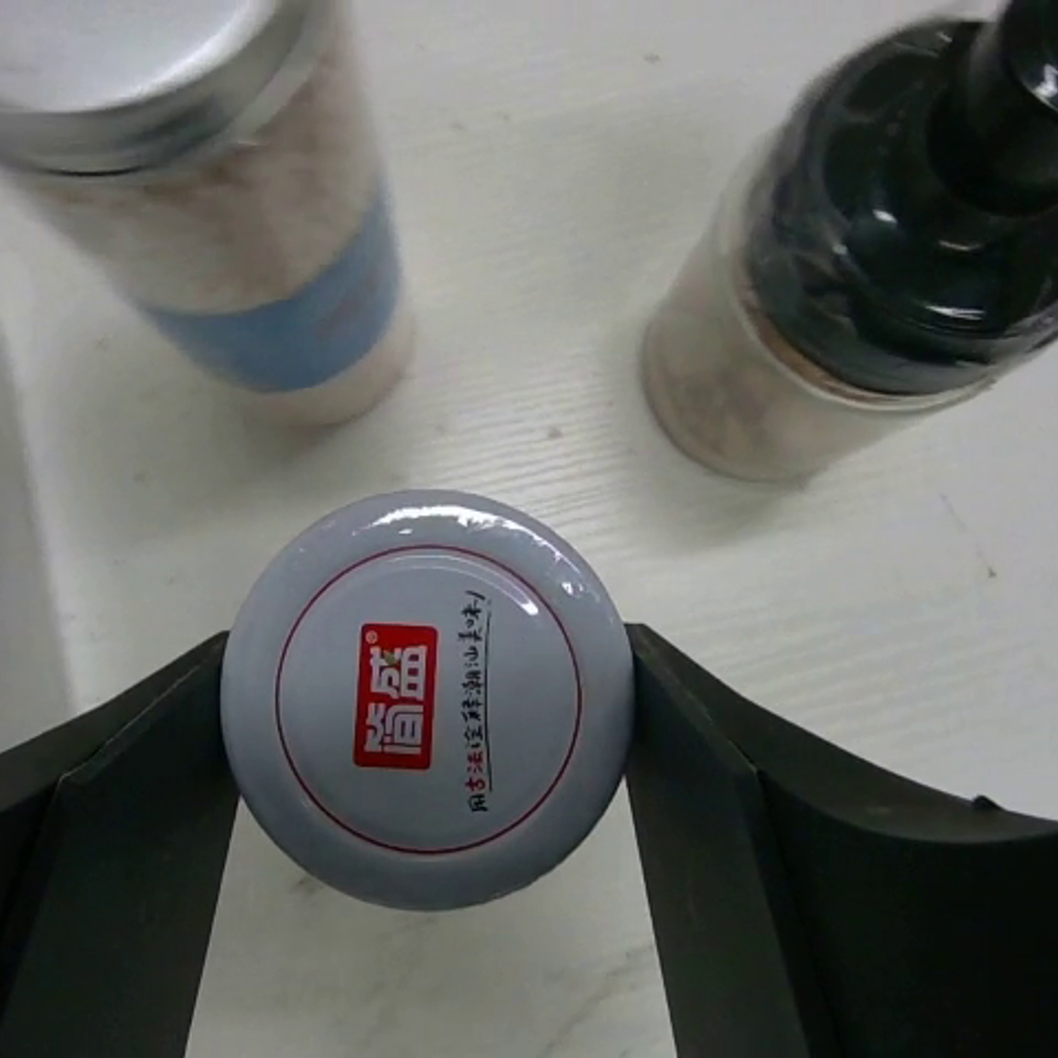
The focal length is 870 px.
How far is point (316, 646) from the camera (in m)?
0.124
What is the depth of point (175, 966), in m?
0.107
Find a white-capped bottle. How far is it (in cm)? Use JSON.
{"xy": [424, 662], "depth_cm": 12.3}
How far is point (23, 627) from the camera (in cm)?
22.2
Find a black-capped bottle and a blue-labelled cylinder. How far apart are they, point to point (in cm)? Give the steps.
Black-capped bottle: at (911, 243), depth ≈ 13.1 cm
Blue-labelled cylinder: at (250, 265), depth ≈ 14.1 cm
Difference across the image ≈ 10.3 cm
Depth difference = 14.1 − 13.1 = 1.0 cm
Distance = √(difference across the image² + depth difference²) = √(10.3² + 1.0²) = 10.3 cm
